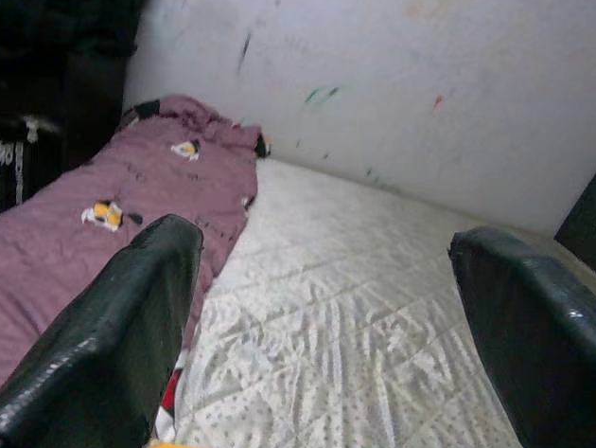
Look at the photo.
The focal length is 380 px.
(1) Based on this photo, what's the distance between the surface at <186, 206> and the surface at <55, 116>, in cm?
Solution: around 53.0 cm
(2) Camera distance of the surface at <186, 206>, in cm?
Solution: around 89.9 cm
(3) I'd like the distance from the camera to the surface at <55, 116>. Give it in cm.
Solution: around 107.8 cm
